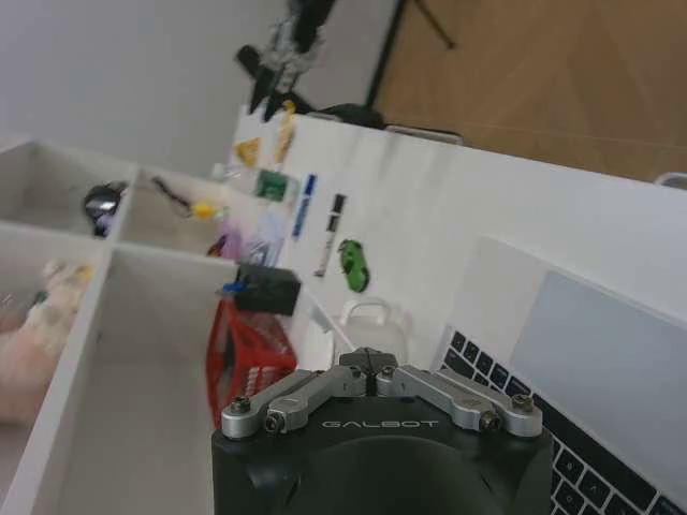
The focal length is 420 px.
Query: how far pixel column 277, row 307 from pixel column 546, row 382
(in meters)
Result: Close to 0.541 meters.
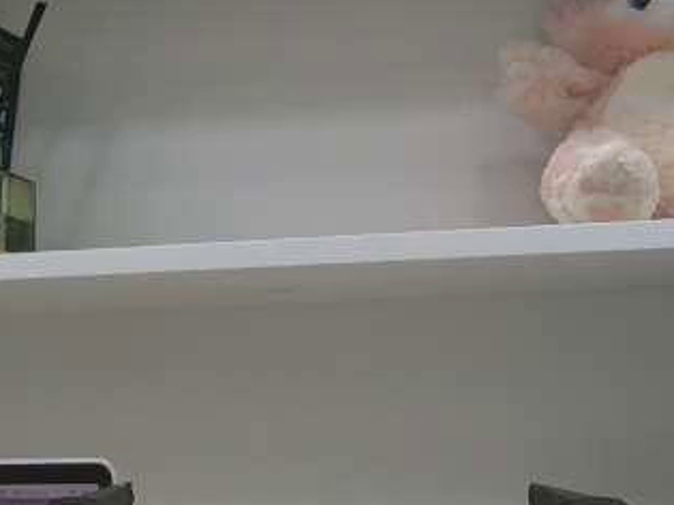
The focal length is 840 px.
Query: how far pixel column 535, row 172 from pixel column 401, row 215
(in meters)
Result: Close to 0.127 meters.
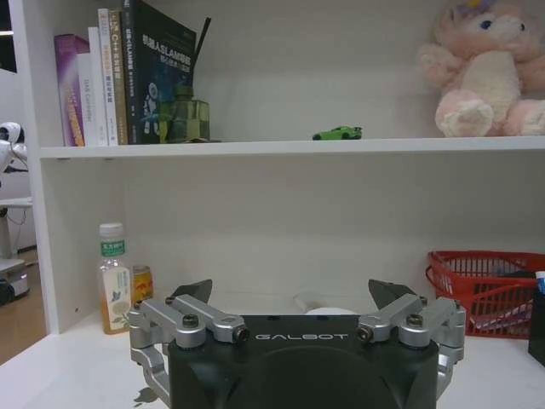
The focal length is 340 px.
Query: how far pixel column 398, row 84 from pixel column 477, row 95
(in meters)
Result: Close to 0.211 meters.
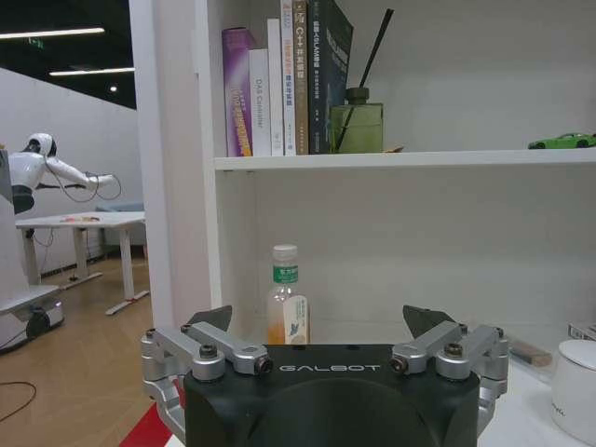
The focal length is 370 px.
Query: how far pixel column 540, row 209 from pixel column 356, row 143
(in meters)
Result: Close to 0.405 meters.
